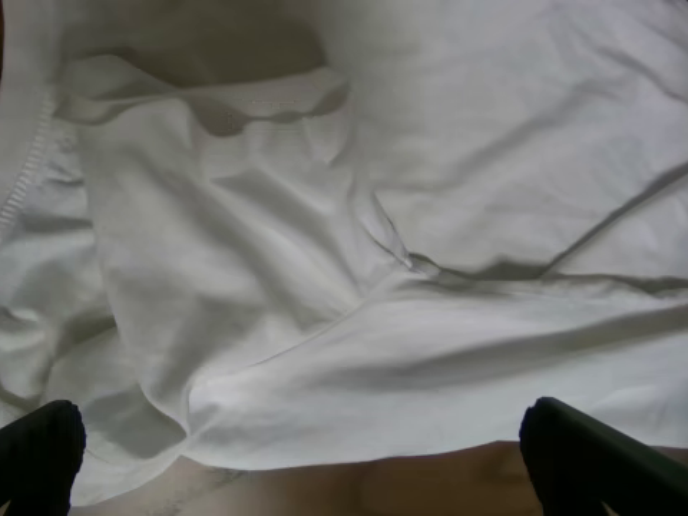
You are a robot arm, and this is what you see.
viewer distance to point (482, 284) ... 272 mm
viewer distance to point (614, 297) ... 305 mm
viewer distance to point (66, 413) ... 85 mm
viewer distance to point (25, 230) ... 175 mm
viewer distance to point (430, 155) ... 249 mm
viewer distance to point (165, 83) ... 193 mm
point (482, 284)–point (614, 297) distance ... 96 mm
